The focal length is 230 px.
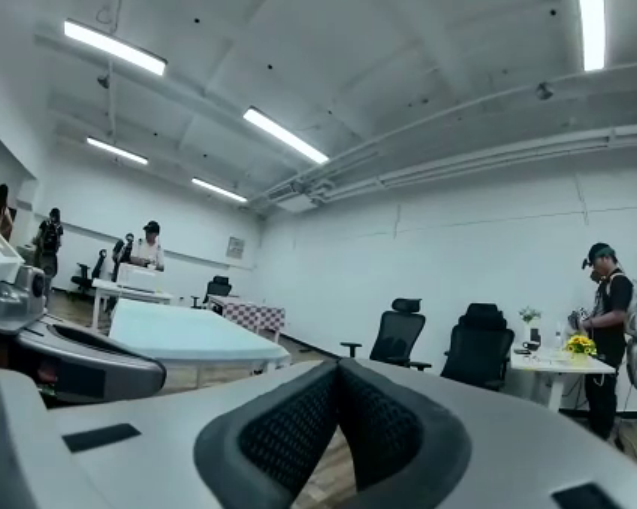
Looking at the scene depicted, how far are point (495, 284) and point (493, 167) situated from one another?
137.2cm

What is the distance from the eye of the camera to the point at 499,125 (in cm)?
216.1

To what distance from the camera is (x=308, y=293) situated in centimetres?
447.0

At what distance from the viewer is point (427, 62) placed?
1989 millimetres

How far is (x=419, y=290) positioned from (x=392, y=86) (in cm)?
274.8

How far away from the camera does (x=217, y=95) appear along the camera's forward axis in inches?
112.72

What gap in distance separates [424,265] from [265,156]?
11.282ft

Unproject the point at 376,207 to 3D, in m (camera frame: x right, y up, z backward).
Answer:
(0.983, 0.799, -3.747)

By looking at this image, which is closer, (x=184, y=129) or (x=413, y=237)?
(x=413, y=237)

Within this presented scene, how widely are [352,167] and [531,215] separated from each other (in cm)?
279.1

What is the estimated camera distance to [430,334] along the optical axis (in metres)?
2.57

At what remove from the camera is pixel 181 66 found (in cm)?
232.9

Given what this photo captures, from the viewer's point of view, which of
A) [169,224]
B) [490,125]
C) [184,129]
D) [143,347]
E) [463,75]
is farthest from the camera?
[169,224]

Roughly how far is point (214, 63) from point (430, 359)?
470.8cm

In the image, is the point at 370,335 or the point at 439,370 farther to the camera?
the point at 370,335

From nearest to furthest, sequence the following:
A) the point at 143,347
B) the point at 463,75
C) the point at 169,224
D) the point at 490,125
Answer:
the point at 143,347 → the point at 463,75 → the point at 490,125 → the point at 169,224

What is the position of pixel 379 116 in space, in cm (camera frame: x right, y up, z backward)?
(87.7, 206.7, -298.0)

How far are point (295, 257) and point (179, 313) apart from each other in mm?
3565

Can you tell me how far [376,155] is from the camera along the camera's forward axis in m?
3.45

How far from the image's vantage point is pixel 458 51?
1.73m

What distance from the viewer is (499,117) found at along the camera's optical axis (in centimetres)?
205.5

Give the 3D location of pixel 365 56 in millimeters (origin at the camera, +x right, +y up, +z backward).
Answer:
(508, 2335, -2107)

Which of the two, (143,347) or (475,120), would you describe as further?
(475,120)
